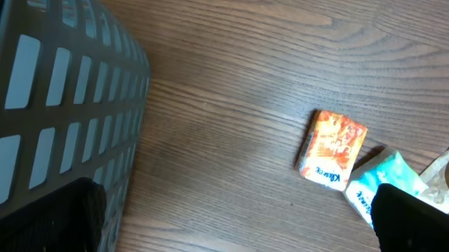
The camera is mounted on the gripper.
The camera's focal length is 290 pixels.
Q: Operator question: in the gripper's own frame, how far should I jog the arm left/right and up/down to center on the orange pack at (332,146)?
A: Right by 103 millimeters, down by 112 millimeters.
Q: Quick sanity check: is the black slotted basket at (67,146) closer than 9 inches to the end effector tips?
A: Yep.
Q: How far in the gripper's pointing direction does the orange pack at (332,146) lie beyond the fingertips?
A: Roughly 180 millimeters.
